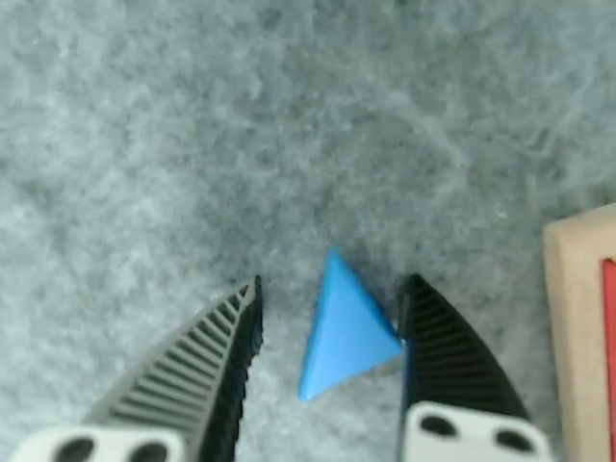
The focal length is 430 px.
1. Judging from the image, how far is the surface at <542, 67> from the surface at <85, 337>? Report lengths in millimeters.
137 millimetres
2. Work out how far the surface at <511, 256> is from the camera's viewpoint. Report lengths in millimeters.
118 millimetres
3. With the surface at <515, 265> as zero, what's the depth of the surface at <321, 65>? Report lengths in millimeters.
-21 millimetres
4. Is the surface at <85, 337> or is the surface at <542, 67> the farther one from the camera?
the surface at <85, 337>
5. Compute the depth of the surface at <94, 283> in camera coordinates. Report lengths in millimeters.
117 millimetres
